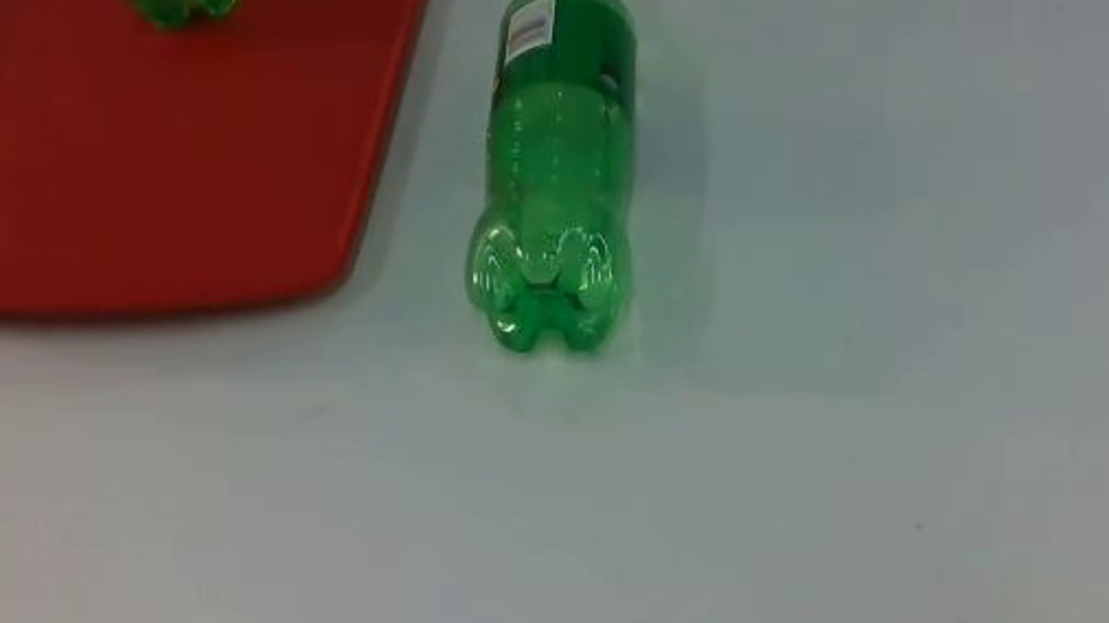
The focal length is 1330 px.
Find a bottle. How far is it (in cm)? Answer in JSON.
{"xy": [551, 259], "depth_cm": 48.0}
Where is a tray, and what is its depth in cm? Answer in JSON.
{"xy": [84, 161], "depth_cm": 59.6}
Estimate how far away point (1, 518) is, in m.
0.48
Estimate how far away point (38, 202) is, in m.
0.58
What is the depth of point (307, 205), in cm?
56.8
